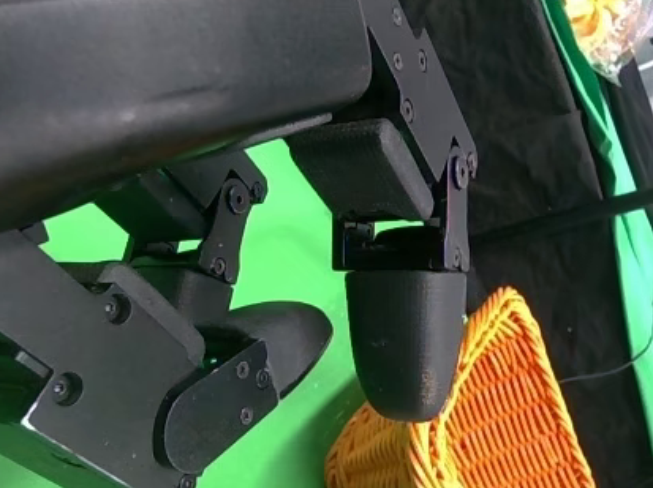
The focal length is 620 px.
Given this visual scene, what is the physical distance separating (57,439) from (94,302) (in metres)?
0.018

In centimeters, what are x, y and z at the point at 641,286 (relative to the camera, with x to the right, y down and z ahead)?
(44.5, 6.0, 83.4)

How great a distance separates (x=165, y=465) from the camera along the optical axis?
9.4cm

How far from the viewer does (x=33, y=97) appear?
0.196 feet

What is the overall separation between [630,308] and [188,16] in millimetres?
865

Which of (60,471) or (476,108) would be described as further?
(476,108)

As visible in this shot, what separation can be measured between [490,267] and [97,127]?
2.846ft

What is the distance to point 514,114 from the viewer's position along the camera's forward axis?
2.633ft

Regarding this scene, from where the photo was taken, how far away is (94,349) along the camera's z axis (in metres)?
0.084

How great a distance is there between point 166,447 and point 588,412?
0.905m

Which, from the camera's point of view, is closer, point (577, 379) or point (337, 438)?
point (337, 438)

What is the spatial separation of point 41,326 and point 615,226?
82.7 centimetres

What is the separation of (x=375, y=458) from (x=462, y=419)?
0.509 feet

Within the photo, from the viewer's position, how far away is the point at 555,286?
84.9 cm

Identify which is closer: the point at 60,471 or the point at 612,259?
the point at 60,471

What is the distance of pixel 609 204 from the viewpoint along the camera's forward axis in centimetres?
75.5

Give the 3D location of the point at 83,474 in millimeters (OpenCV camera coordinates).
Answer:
(-34, 33, 89)

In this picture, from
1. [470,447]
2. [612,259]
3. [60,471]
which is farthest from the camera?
[612,259]

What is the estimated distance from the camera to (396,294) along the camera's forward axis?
0.429ft

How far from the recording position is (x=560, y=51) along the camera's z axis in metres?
0.757

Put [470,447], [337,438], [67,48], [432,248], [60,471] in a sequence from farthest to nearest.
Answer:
1. [470,447]
2. [337,438]
3. [432,248]
4. [60,471]
5. [67,48]

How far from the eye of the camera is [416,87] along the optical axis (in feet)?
0.396

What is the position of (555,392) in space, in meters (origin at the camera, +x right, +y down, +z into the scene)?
(0.158, 0.102, 0.410)
